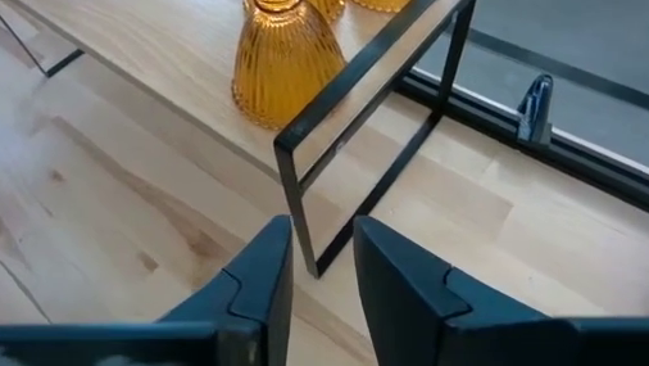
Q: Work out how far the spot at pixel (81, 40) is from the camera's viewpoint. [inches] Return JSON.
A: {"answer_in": 10.7}
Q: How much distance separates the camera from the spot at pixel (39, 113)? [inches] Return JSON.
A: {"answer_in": 17.1}
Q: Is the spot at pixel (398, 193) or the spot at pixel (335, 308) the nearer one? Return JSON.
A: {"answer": "spot at pixel (335, 308)"}
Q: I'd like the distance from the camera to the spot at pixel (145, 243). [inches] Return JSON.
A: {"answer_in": 13.9}
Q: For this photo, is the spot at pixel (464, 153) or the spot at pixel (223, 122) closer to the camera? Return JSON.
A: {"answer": "spot at pixel (223, 122)"}
